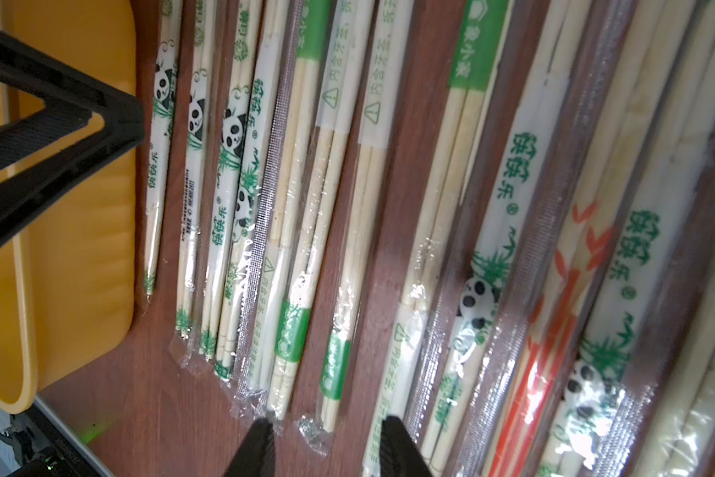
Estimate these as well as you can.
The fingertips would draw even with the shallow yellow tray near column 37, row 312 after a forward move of 7.8 centimetres.
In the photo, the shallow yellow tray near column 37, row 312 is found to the left of the gripper.
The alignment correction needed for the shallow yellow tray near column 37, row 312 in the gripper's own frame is 14.2 centimetres to the left and 2.2 centimetres down.
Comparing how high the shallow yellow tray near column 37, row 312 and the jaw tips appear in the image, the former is higher.
